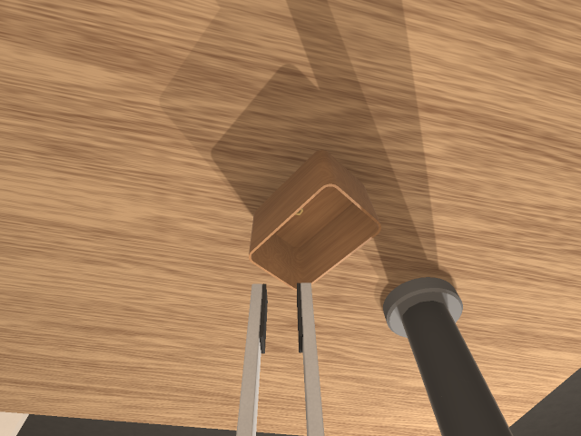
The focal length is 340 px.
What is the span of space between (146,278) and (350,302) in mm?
242

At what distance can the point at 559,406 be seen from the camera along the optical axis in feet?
6.880

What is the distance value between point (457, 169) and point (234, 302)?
28.3cm

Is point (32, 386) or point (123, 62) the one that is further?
point (32, 386)

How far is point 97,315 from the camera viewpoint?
1.361 feet

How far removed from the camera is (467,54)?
0.258 meters

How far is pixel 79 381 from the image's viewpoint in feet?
1.622

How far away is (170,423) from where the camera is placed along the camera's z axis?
0.570m

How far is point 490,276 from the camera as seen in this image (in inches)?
15.44

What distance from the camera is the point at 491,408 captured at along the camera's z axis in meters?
0.285

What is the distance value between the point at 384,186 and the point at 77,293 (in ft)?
1.202

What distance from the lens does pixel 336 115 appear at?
283mm

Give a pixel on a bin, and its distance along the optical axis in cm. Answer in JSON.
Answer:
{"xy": [317, 224], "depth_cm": 34.2}

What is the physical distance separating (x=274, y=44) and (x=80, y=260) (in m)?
0.301

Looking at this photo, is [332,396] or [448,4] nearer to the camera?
[448,4]

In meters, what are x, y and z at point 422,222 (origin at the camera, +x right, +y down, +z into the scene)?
(0.136, 0.004, 0.346)

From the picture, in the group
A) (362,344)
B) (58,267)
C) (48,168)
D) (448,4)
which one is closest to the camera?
(448,4)

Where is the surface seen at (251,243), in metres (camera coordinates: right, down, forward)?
(-0.033, 0.022, 0.290)
